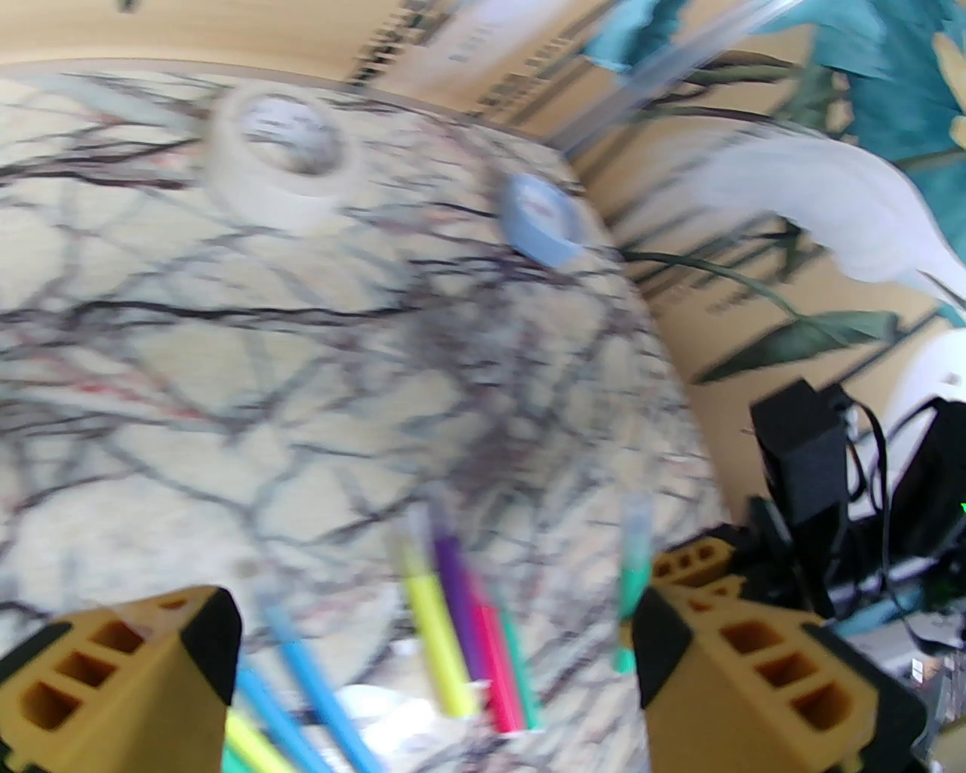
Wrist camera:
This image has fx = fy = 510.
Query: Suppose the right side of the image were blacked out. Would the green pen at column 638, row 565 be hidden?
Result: Yes
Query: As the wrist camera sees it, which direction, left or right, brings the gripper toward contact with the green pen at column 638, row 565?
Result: Right
